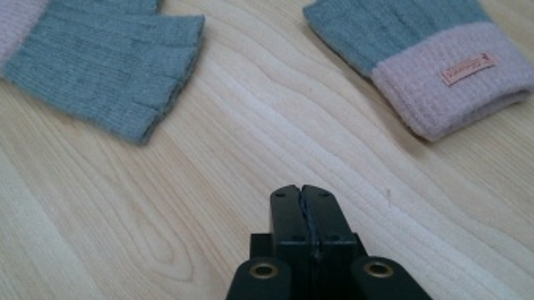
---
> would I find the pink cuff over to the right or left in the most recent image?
right
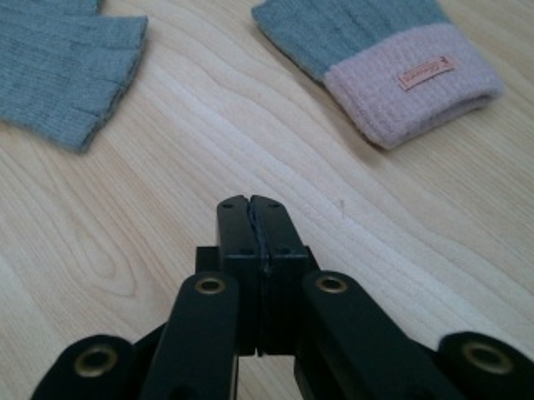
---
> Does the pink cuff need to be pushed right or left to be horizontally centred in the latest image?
left
